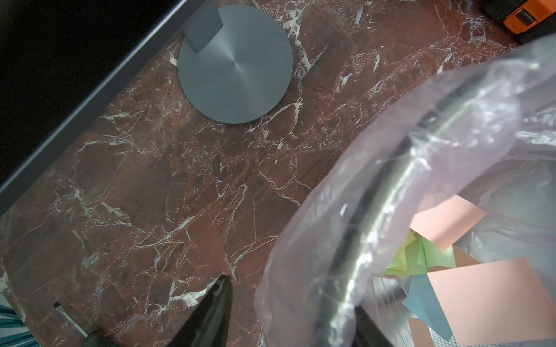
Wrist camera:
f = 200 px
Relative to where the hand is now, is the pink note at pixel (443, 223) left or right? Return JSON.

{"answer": "right"}

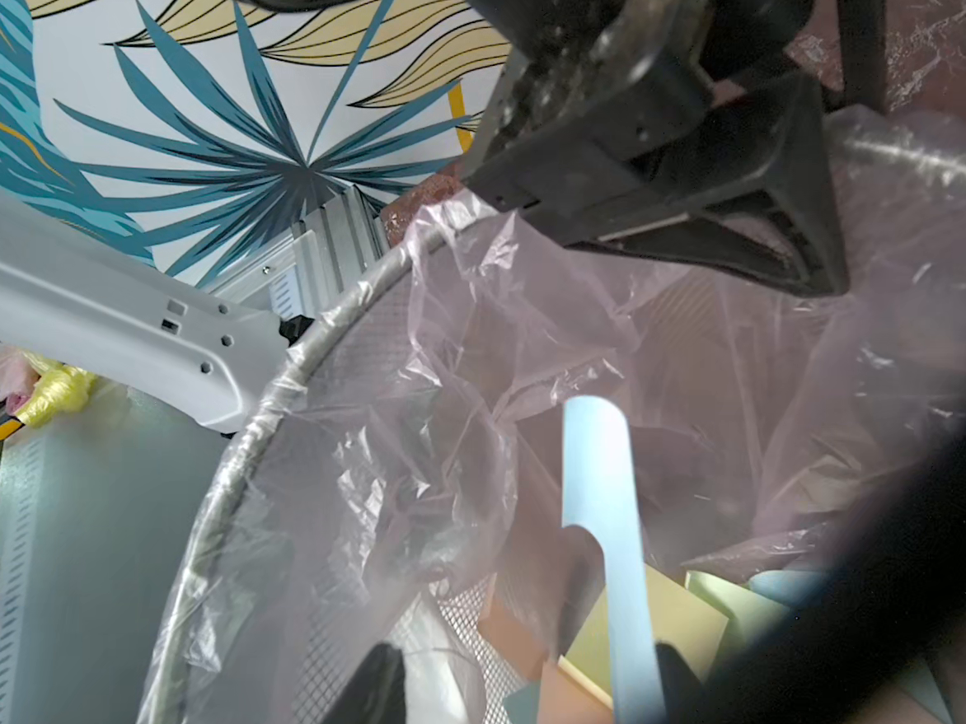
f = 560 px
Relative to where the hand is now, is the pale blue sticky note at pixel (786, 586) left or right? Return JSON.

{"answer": "right"}

